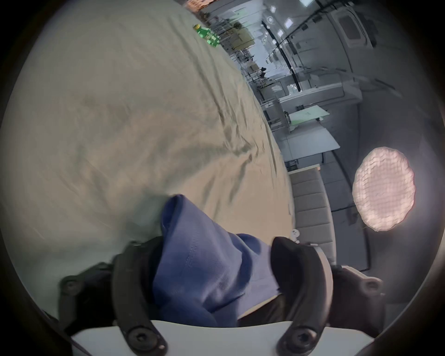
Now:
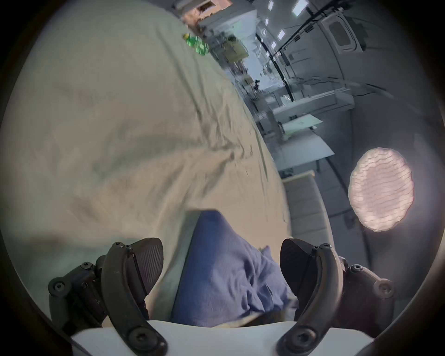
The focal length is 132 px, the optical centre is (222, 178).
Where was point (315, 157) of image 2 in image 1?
[321, 150]
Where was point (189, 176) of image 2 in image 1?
[220, 184]
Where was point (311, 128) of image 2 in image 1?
[317, 119]
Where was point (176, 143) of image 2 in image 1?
[207, 153]
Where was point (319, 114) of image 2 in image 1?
[326, 105]
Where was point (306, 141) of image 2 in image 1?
[312, 132]
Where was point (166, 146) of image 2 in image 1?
[200, 157]
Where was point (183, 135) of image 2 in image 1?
[212, 143]
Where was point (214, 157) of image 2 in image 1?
[237, 161]
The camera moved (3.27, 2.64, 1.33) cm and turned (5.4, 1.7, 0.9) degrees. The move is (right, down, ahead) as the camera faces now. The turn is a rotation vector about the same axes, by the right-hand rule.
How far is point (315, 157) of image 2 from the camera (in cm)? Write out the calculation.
In image 1: (321, 150)
Lens distortion: too large to triangulate
Estimated depth ~ 258.3 cm
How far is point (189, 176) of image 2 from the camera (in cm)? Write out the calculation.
In image 1: (220, 184)
Lens distortion: small
Without the rotation = (220, 184) rotated by (-5.4, -1.7, -0.9) degrees = (216, 197)
Parallax in x = 216 - 189 = 27 px
Pixels from centre = 216 - 222 = -6 px
Depth = (focal length * move right - pixels from centre * move ahead) / parallax = (132 * 3.27 - (-6) * 1.33) / 27 = (431.64 - (-7.98)) / 27 = 439.62 / 27 = 16.3 cm
